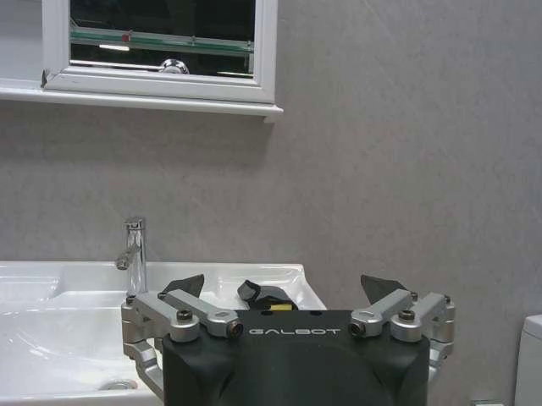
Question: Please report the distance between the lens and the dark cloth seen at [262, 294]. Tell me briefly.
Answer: Its depth is about 26.4 inches.

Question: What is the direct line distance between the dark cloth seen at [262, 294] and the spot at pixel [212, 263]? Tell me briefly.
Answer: About 8.7 inches, straight-line.

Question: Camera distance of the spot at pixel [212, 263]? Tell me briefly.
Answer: Estimated at 33.4 inches.

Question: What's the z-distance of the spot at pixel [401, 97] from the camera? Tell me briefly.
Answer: Approximately 34.7 inches.

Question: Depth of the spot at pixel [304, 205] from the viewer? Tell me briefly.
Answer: Estimated at 34.3 inches.

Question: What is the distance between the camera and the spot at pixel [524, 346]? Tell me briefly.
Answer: The depth is 37.6 inches.

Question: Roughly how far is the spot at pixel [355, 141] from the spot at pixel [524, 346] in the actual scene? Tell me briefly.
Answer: I'd say 30.8 inches.

